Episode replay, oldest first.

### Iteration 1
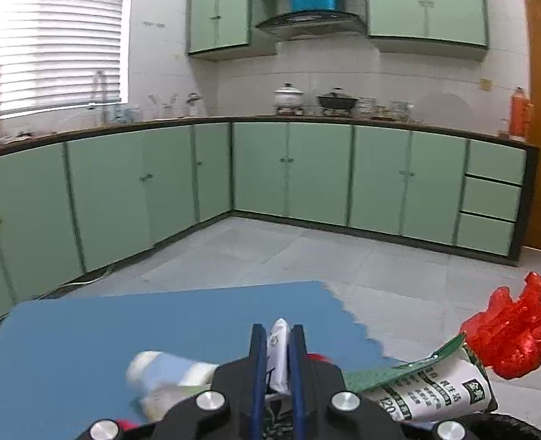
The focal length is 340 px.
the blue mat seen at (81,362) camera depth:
36 centimetres.
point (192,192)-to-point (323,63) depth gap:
34 centimetres.

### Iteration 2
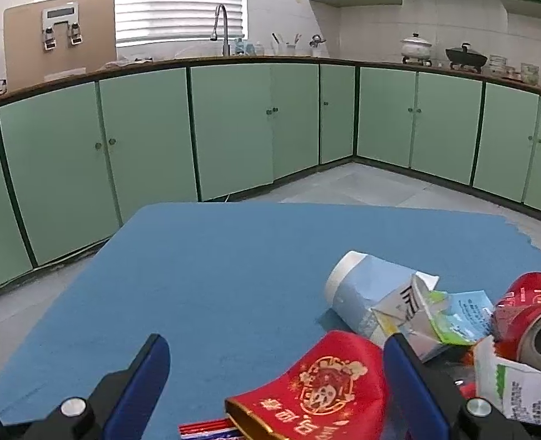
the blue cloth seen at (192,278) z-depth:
33 centimetres.
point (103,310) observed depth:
29 centimetres.
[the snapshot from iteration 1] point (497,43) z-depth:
188 centimetres.
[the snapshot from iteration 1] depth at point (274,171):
246 centimetres.
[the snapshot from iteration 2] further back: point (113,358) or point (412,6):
Point (412,6).
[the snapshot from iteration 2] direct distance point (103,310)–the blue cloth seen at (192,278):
9 centimetres.
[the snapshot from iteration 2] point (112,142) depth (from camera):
131 centimetres.
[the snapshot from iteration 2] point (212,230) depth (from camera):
42 centimetres.
